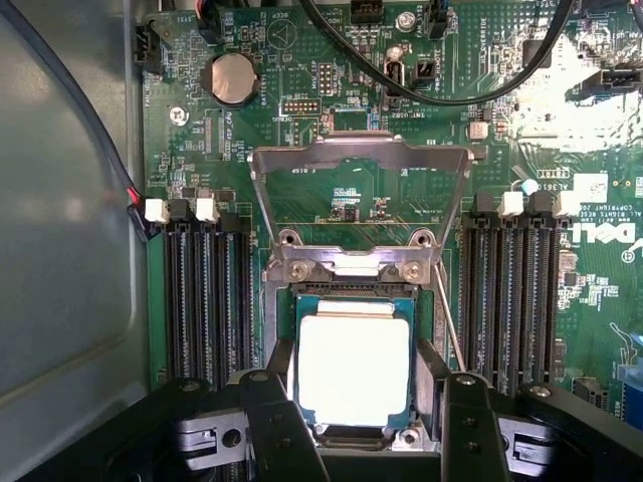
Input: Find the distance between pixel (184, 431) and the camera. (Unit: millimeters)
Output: Maybe 91 mm.
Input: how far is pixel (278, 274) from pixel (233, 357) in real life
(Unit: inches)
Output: About 1.7 in, straight-line.
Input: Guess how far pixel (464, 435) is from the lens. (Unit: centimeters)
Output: It's about 7.8 cm away.
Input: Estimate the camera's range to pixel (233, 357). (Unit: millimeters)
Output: Roughly 173 mm from the viewpoint.
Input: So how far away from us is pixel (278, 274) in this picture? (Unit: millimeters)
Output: It's 166 mm away.
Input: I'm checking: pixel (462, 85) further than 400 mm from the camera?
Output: nope
